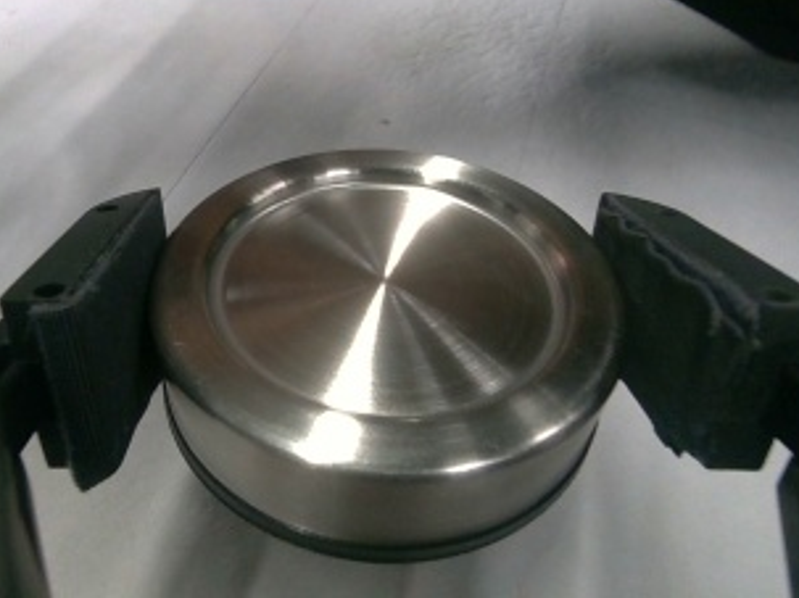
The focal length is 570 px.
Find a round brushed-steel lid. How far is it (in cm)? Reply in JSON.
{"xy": [383, 349], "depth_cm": 8.6}
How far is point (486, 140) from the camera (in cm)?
18.3
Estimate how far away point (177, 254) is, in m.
0.097
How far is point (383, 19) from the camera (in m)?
0.220
